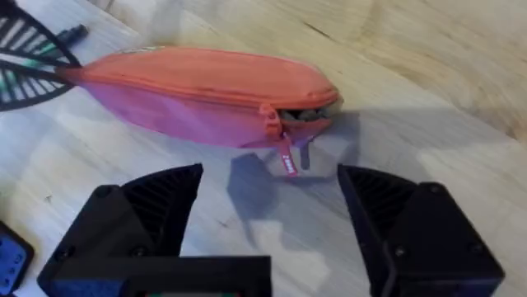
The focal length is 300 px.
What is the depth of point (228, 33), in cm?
29.7
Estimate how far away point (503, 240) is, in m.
0.254
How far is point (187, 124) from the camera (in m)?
0.245
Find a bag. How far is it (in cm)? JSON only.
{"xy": [215, 97], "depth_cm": 20.8}
